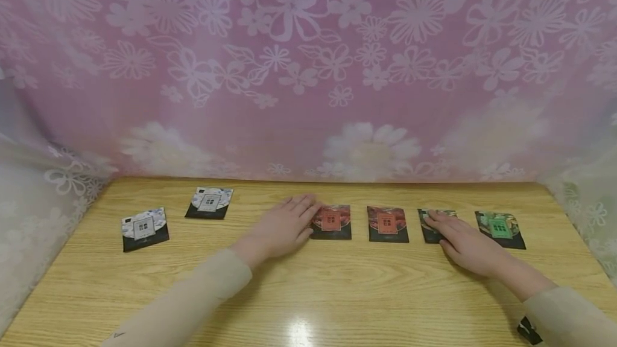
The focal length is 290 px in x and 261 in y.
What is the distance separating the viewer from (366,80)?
0.420m

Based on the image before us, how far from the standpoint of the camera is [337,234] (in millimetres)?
552

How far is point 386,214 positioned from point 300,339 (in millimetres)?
296

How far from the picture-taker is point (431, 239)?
543mm

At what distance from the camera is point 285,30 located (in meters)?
0.362

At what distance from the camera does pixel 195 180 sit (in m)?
0.669

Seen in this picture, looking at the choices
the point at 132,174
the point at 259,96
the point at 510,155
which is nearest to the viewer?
the point at 259,96

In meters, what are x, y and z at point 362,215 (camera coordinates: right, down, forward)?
(0.110, 0.096, 0.581)

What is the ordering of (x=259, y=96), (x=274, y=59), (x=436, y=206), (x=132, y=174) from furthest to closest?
(x=132, y=174) > (x=436, y=206) > (x=259, y=96) > (x=274, y=59)

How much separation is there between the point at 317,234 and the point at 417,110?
303 millimetres

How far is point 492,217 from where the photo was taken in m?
0.569

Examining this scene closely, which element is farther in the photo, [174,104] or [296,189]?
[296,189]

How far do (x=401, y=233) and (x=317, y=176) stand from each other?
8.41 inches

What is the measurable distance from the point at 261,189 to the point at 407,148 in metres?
0.325

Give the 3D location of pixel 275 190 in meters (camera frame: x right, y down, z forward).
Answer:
(-0.072, 0.043, 0.648)

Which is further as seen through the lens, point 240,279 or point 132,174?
point 132,174

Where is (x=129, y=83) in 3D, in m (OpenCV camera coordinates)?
(-0.252, -0.140, 0.435)

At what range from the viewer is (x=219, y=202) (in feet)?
2.030

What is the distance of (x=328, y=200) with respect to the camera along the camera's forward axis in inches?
23.67

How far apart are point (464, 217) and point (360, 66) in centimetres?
39.9

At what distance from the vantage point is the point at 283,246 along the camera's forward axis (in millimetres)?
486

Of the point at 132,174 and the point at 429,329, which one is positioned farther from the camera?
the point at 132,174

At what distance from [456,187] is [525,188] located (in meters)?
0.149
